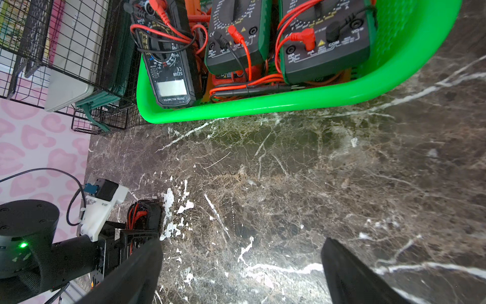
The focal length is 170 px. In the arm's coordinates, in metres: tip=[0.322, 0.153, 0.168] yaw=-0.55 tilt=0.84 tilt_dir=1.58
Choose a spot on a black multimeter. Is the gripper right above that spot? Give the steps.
Black multimeter: pixel (168, 65)
Where the gripper would land: (302, 218)
Error right in the image ≈ -0.122 m
Error up in the image ≈ 0.175 m
Image right, in the arm's axes = (cos(yaw), sin(yaw)) = (cos(-0.55), sin(-0.55)) = (0.853, -0.523)
Image up, in the arm's axes = (-sin(yaw), cos(yaw)) = (0.523, 0.853)
Move = error right × image right + error up × image up = -0.122 × (0.853, -0.523) + 0.175 × (0.523, 0.853) = (-0.013, 0.213) m
Target = tip + move = (0.322, 0.153) + (-0.013, 0.213) = (0.309, 0.366) m
Distance to move = √((-0.013)² + 0.213²) = 0.213 m
Lined up (within 0.02 m)? 0.213 ≥ 0.02, so no
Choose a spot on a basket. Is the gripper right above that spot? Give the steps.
Basket: pixel (262, 107)
Where the gripper would land: (302, 218)
Error right in the image ≈ -0.009 m
Error up in the image ≈ 0.106 m
Image right, in the arm's axes = (cos(yaw), sin(yaw)) = (cos(-0.55), sin(-0.55)) = (0.853, -0.523)
Image up, in the arm's axes = (-sin(yaw), cos(yaw)) = (0.523, 0.853)
Move = error right × image right + error up × image up = -0.009 × (0.853, -0.523) + 0.106 × (0.523, 0.853) = (0.048, 0.095) m
Target = tip + move = (0.322, 0.153) + (0.048, 0.095) = (0.370, 0.248) m
Distance to move = √(0.048² + 0.095²) = 0.106 m
Lined up (within 0.02 m)? 0.106 ≥ 0.02, so no
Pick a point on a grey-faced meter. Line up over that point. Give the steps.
Grey-faced meter: pixel (328, 56)
Where the gripper would land: (302, 218)
Error right in the image ≈ 0.052 m
Error up in the image ≈ 0.141 m
Image right, in the arm's axes = (cos(yaw), sin(yaw)) = (cos(-0.55), sin(-0.55)) = (0.853, -0.523)
Image up, in the arm's axes = (-sin(yaw), cos(yaw)) = (0.523, 0.853)
Move = error right × image right + error up × image up = 0.052 × (0.853, -0.523) + 0.141 × (0.523, 0.853) = (0.118, 0.093) m
Target = tip + move = (0.322, 0.153) + (0.118, 0.093) = (0.440, 0.246) m
Distance to move = √(0.118² + 0.093²) = 0.150 m
Lined up to begin with (within 0.02 m)? 0.150 ≥ 0.02, so no
